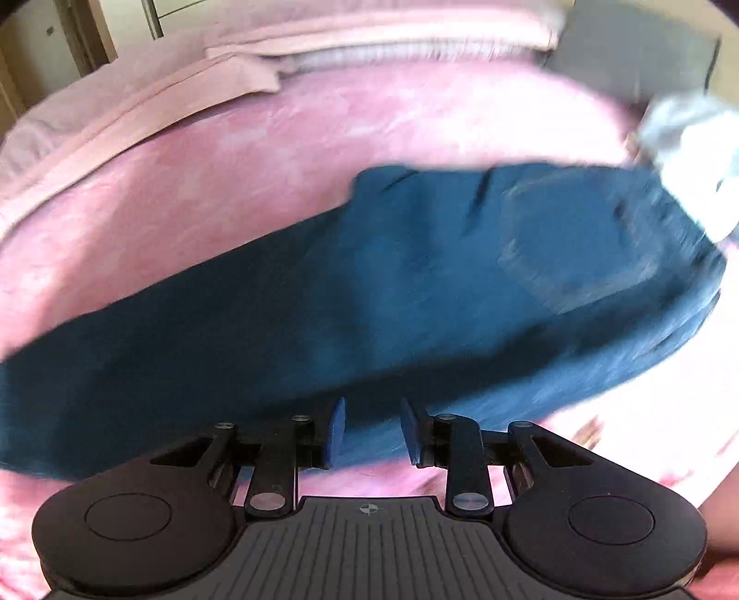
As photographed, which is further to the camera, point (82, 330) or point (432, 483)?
point (82, 330)

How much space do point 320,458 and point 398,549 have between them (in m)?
0.045

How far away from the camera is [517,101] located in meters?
0.436

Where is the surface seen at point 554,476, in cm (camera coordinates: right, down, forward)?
(3.9, 3.3, 6.1)

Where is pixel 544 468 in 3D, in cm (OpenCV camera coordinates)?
(3.8, 3.3, 6.4)

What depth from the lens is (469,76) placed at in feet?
1.613

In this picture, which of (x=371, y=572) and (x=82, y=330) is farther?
(x=82, y=330)

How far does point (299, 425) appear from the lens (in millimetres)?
94

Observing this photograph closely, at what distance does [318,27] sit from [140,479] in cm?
71.6

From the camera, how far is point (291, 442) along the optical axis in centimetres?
8.2

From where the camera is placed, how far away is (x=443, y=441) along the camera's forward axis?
0.297 feet

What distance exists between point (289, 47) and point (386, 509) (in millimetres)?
723

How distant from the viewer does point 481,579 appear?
0.125ft

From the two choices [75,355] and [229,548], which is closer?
[229,548]

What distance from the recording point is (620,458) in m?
0.169

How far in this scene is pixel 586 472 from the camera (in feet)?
0.196
